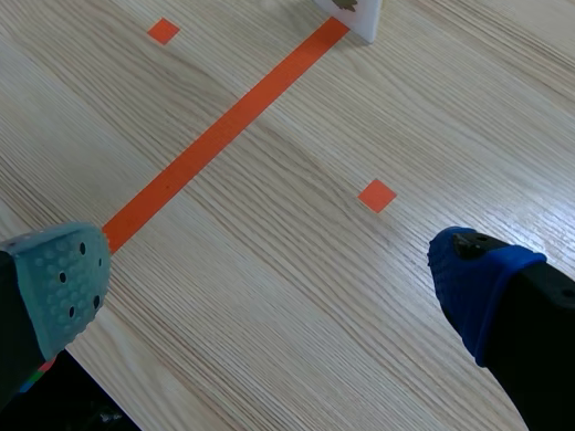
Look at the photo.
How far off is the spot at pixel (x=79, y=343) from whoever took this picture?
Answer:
That's 27.7 cm.
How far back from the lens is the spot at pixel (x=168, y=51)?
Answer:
I'd say 35.8 cm.
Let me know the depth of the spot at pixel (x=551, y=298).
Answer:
Roughly 7.5 cm from the viewpoint.
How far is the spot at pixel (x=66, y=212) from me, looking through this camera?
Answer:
Somewhere near 31.0 cm.
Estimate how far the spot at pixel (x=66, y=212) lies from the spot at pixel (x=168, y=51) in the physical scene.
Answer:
Around 15.1 cm.
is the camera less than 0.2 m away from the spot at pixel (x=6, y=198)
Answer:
no
